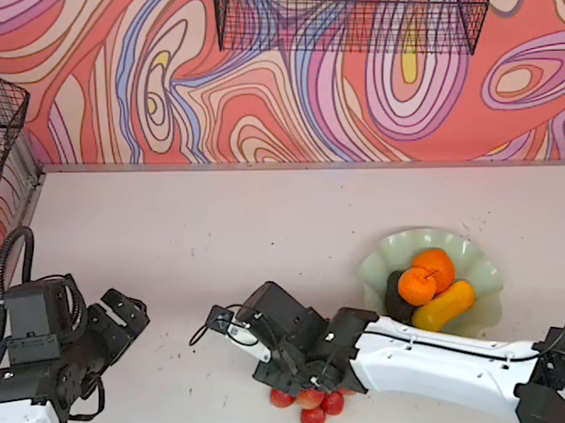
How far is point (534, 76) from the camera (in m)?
1.141
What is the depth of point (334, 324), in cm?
66.7
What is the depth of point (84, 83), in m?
1.134
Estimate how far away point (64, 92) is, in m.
1.141
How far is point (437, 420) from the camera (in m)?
0.909
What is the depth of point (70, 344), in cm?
68.8
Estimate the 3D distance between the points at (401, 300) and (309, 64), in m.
0.456
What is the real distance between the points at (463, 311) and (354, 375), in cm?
42.4
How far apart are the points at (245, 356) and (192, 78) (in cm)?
57.2
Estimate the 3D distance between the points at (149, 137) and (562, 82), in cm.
79.5
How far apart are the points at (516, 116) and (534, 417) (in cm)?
84.6
